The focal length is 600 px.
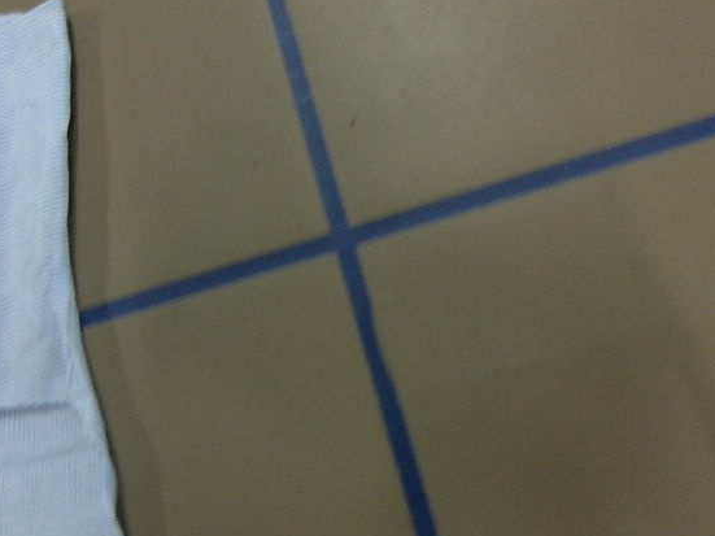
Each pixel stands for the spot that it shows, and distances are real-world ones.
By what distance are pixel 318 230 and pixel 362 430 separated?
0.320ft

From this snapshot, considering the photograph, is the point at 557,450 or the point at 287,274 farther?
the point at 287,274

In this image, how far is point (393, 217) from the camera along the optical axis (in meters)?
0.291

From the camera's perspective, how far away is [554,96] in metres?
0.288

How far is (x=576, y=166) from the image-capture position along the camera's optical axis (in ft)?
0.921

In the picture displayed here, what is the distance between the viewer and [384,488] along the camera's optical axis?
274 mm

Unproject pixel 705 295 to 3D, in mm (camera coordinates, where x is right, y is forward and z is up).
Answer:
(152, 264, -12)

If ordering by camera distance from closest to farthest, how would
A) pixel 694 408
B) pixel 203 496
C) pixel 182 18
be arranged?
pixel 694 408, pixel 203 496, pixel 182 18

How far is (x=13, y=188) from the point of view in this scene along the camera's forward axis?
1.083 ft

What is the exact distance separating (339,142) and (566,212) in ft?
0.376

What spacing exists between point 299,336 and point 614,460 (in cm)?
14.9

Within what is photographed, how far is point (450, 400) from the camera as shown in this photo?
0.900 feet

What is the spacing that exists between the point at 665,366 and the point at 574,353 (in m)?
0.038

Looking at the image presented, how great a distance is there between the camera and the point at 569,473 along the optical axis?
26.2 cm

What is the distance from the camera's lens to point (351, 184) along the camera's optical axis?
0.297 m

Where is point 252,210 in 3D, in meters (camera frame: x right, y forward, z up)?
(-0.054, 0.304, 0.029)

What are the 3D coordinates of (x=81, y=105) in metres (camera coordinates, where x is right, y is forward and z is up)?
(-0.155, 0.331, 0.091)

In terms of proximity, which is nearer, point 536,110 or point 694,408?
point 694,408

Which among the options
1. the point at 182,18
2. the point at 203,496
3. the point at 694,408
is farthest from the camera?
the point at 182,18

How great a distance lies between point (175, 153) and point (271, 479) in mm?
173

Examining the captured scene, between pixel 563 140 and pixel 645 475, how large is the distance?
152 millimetres

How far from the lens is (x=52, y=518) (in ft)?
0.970

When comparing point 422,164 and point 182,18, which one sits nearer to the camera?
point 422,164
